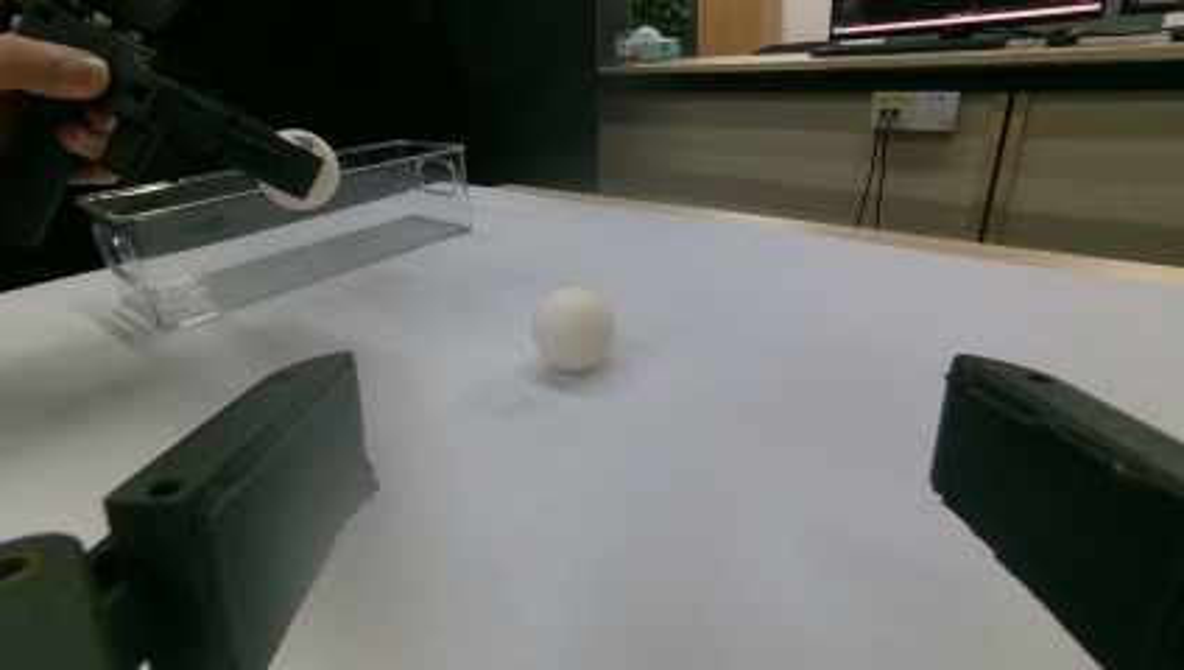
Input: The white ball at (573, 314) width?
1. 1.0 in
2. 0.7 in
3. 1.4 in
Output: 3
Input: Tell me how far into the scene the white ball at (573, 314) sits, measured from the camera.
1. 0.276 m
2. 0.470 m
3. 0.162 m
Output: 1
